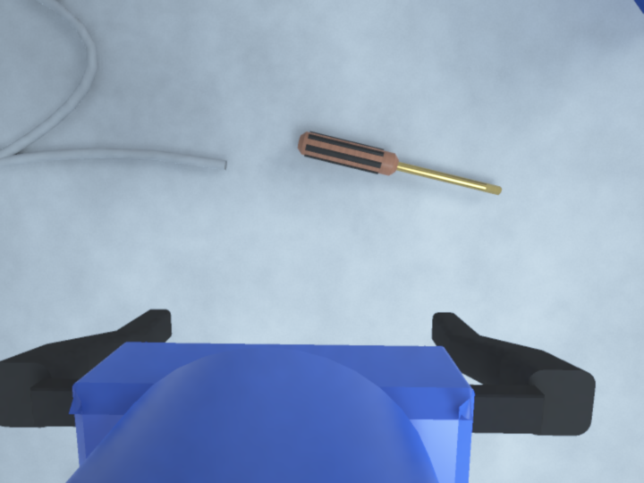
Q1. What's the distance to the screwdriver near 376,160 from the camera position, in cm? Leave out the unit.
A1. 24.6

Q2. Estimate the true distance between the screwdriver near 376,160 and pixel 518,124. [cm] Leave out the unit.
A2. 9.2

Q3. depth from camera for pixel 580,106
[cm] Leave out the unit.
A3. 25.5

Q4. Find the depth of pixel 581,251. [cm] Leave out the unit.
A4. 26.6

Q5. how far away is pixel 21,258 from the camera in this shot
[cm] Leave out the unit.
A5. 27.0

